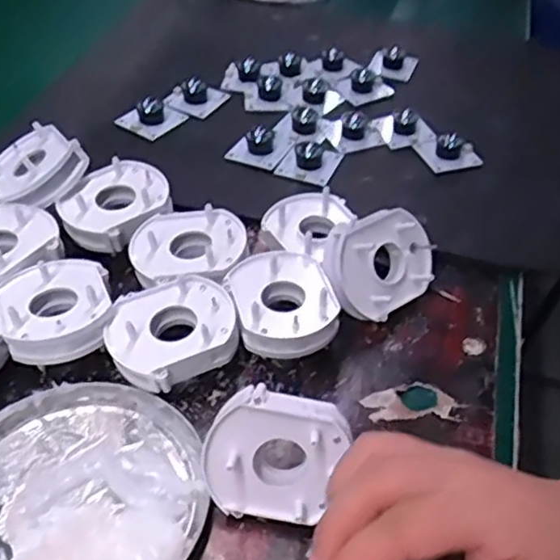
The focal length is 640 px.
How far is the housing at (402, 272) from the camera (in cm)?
40.0
